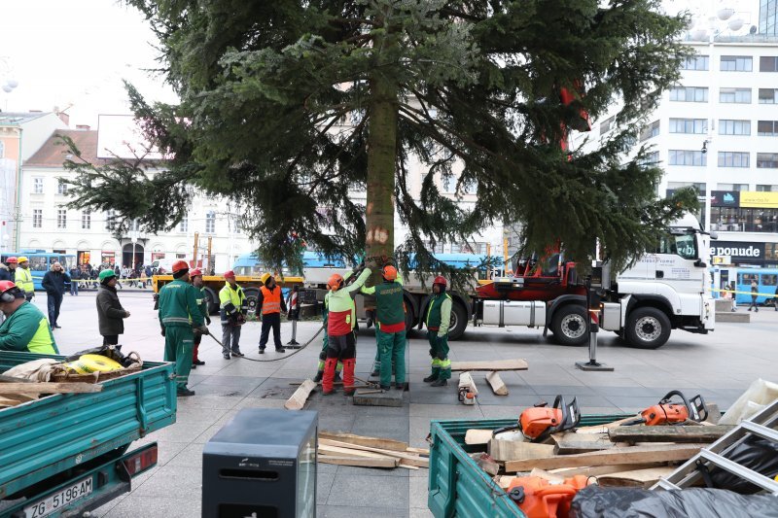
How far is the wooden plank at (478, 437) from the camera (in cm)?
379.3
